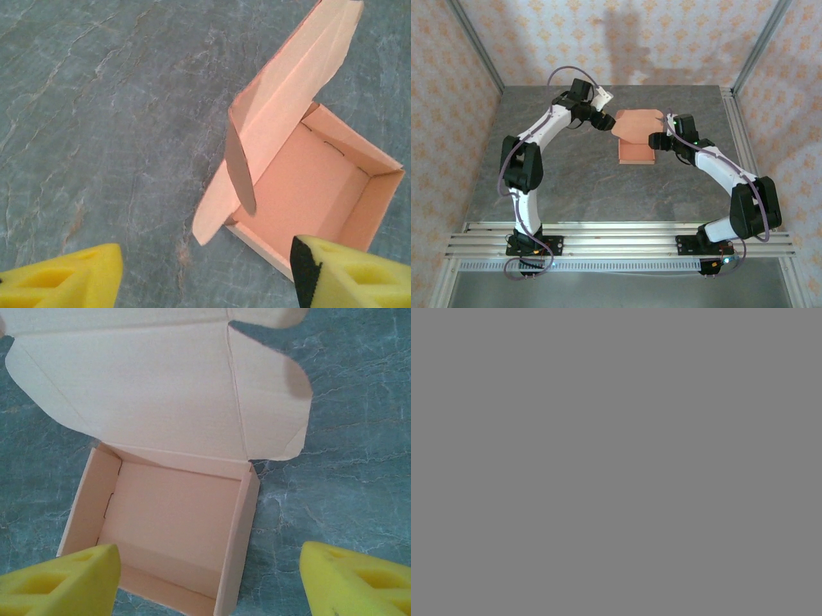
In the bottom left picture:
The tray seen at (173, 520) is located 14.2cm from the end effector's fingertips.
